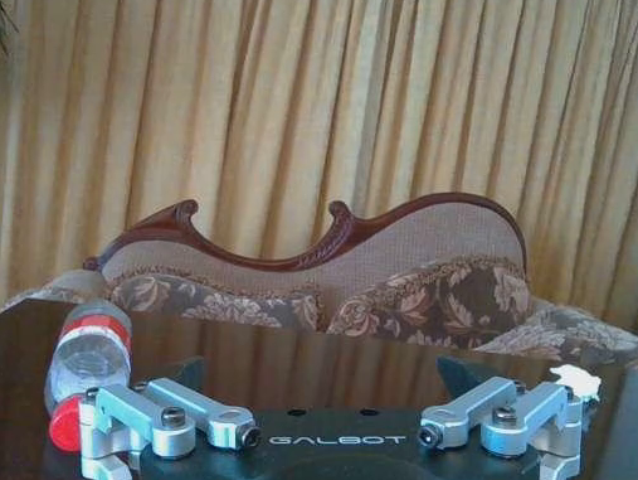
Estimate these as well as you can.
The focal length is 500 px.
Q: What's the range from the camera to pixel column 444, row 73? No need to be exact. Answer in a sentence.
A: The z-distance from the camera to pixel column 444, row 73 is 2.5 metres.
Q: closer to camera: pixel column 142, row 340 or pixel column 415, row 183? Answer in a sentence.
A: Of pixel column 142, row 340 and pixel column 415, row 183, nearest the camera position is pixel column 142, row 340.
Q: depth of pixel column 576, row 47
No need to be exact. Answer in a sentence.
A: The depth of pixel column 576, row 47 is 2.6 metres.
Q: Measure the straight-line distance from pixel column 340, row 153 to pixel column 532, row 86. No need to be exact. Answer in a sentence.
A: The segment joining pixel column 340, row 153 and pixel column 532, row 86 has a length of 1.0 metres.
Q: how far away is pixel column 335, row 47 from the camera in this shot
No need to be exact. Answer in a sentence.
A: Measured from the camera, pixel column 335, row 47 is 2.3 metres away.
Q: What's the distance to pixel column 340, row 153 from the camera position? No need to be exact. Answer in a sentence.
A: The camera depth at pixel column 340, row 153 is 2.4 metres.
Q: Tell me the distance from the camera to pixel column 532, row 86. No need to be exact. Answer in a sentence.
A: The camera's distance to pixel column 532, row 86 comes out to 2.5 metres.
